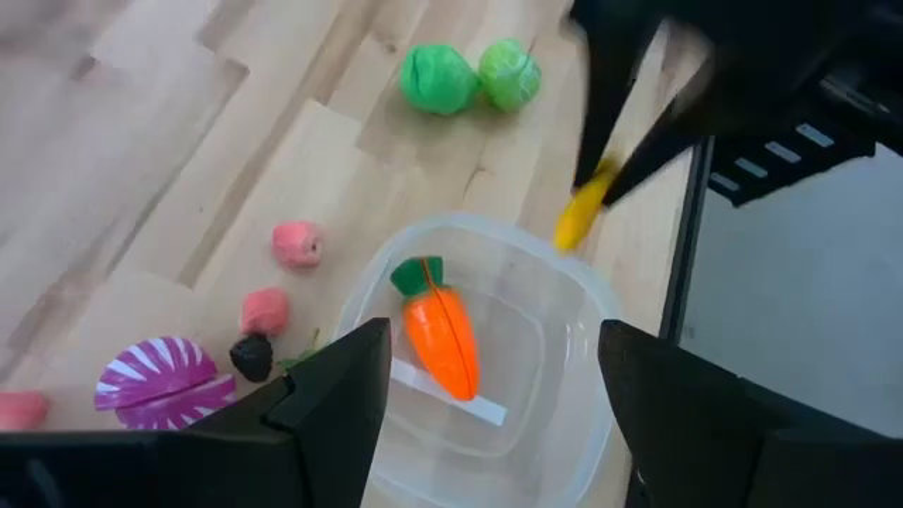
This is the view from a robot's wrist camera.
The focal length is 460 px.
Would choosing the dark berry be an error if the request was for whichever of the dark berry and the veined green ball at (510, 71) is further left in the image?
no
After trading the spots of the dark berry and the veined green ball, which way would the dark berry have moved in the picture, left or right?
right
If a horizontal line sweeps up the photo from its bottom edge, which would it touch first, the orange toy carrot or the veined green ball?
the orange toy carrot
